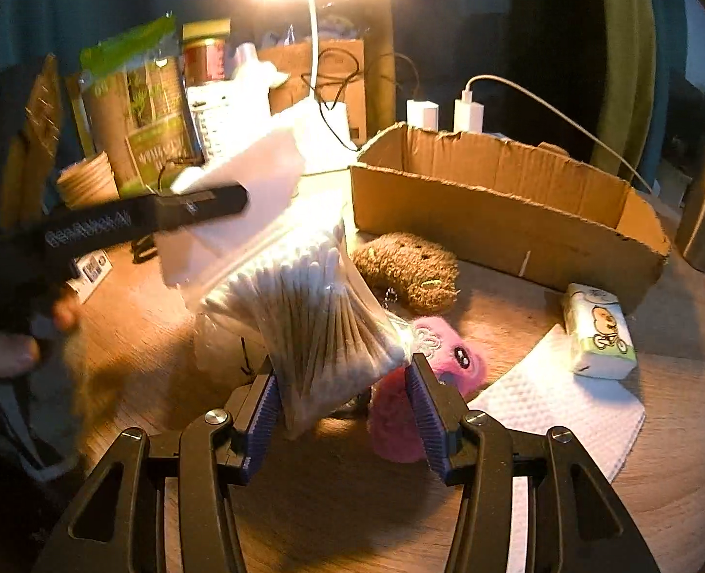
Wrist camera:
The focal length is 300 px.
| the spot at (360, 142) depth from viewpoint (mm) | 435 |
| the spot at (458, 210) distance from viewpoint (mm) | 193 |
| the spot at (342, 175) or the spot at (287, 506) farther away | spot at (342, 175) |
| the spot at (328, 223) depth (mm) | 129 |
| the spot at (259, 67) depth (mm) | 292 |
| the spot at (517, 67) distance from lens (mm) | 498 |
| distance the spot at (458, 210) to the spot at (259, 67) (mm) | 309 |
